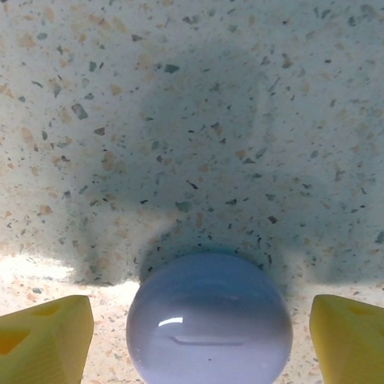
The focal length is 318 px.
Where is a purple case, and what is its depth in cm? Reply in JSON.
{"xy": [210, 317], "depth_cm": 8.1}
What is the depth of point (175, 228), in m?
0.098
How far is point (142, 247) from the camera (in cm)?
10.0
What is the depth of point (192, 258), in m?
0.090
